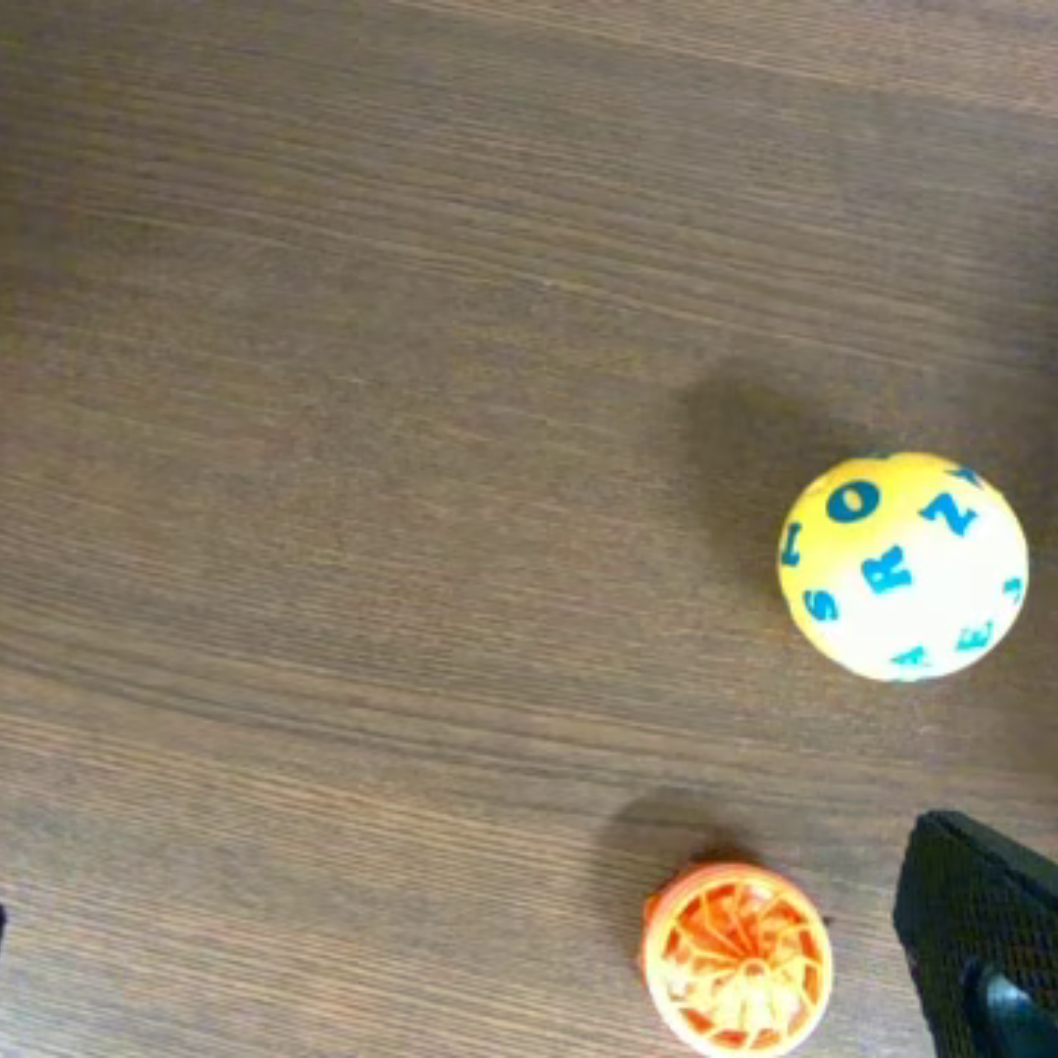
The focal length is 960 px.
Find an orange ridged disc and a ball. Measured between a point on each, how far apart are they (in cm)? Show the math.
Orange ridged disc: at (736, 941), depth ≈ 26.5 cm
Ball: at (900, 539), depth ≈ 24.9 cm
Offset in the image plane ≈ 11.9 cm
Depth offset = 26.5 - 24.9 = 1.6 cm
Straight-line distance = √(offset in the image plane² + depth offset²) = √(11.9² + 1.6²) = 12.0 cm
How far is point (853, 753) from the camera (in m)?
0.301
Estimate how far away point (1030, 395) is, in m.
0.324
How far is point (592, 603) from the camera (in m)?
0.312
